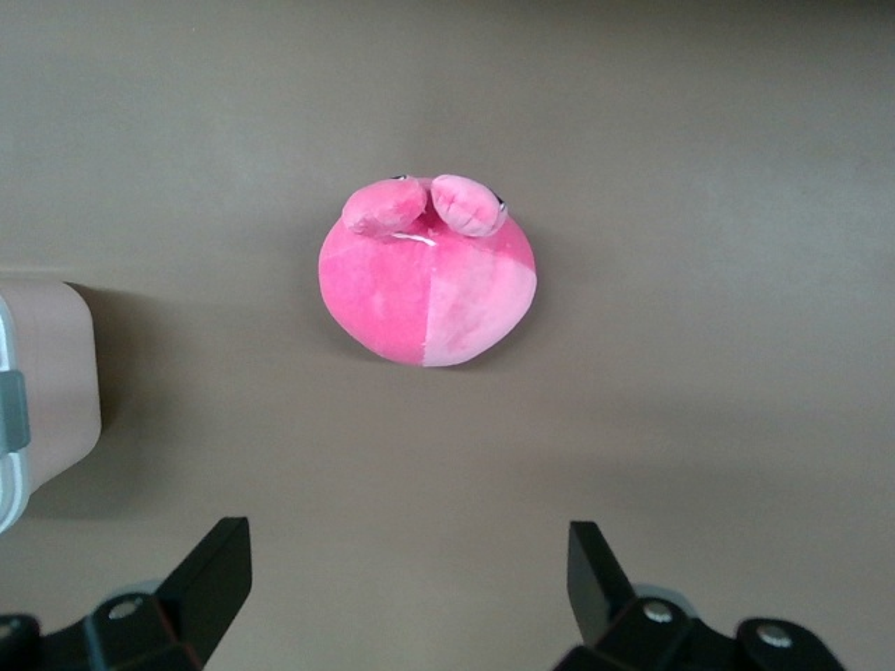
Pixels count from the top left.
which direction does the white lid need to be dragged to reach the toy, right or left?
Right
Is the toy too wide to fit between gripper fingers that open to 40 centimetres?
No
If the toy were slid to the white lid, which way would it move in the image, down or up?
Down
